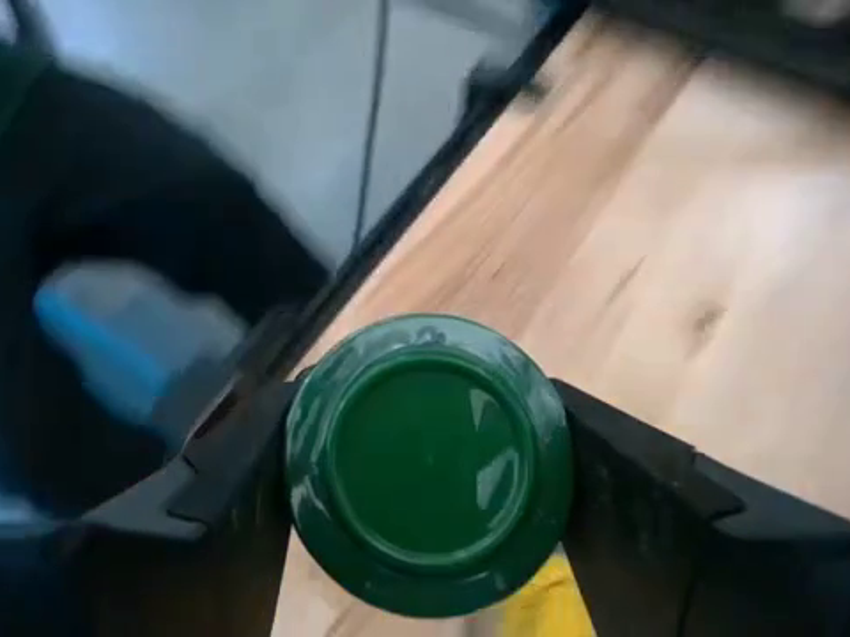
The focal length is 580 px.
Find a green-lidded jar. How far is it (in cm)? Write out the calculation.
Pixel: (429, 455)
Opposite edges: (285, 466), (572, 466)
Apparent span = 572 - 285 = 287 px
Actual span ≈ 4.2 cm
Depth = focal length * actual span / apparent span = 580 * 4.2 / 287 = 8.5 cm
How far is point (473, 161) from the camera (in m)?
0.386
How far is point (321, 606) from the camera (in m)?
0.270
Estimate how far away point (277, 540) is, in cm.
8.8
